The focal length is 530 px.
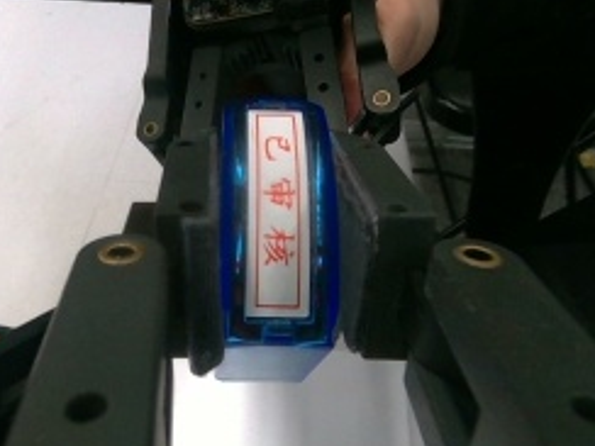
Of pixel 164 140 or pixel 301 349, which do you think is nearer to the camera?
pixel 301 349

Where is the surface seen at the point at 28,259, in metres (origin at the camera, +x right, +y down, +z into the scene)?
(-0.153, 0.021, 0.285)

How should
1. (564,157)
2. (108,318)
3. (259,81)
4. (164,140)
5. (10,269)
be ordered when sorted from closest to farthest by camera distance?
(108,318), (164,140), (259,81), (10,269), (564,157)

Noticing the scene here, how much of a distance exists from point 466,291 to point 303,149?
0.043 m

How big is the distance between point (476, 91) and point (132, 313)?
1.300ft

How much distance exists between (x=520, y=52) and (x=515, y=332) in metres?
0.356

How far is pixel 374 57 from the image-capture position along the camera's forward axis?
0.533 feet

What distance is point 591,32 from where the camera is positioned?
0.366 m

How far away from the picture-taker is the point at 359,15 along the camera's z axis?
164 mm

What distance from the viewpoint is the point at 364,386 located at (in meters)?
0.258

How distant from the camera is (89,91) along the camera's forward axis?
0.396m

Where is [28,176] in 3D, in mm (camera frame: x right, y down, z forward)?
(-177, -31, 328)

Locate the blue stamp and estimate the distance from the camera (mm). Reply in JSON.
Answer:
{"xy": [276, 247], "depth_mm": 97}

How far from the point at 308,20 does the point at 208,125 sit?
0.046 m

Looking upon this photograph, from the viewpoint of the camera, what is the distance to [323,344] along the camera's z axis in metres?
0.098

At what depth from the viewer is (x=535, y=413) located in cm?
5.6

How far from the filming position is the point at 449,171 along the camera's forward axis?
1.069 m

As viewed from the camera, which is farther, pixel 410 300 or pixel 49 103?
pixel 49 103
